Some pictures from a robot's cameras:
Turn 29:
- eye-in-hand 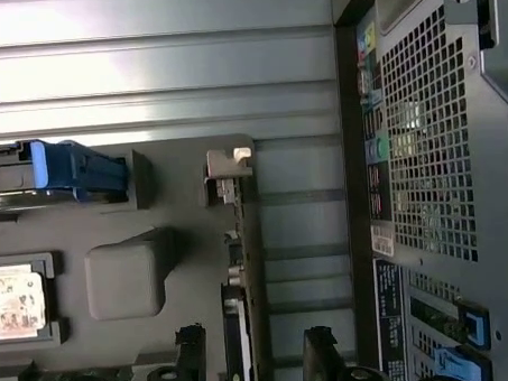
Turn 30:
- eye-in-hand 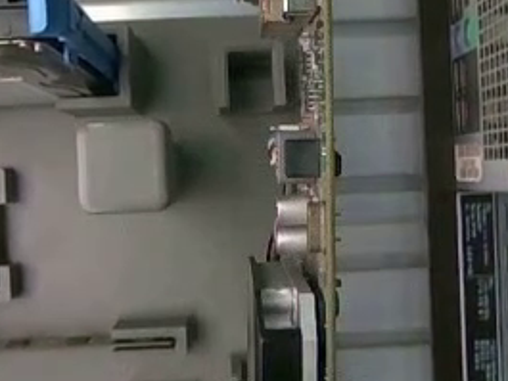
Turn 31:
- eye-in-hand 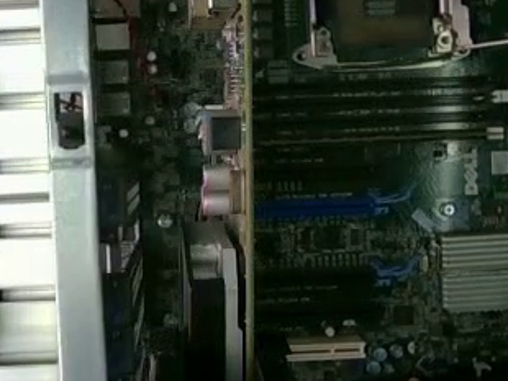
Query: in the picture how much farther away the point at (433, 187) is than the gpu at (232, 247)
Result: 9.6 inches
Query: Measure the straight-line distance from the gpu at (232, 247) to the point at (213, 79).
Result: 9.3 inches
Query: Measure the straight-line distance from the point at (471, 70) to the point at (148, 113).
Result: 7.5 inches
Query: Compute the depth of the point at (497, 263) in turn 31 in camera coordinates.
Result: 15.5 inches
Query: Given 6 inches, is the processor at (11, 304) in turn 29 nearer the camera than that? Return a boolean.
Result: false
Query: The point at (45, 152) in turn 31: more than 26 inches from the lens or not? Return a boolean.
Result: false
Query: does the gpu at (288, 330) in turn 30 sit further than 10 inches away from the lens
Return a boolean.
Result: false
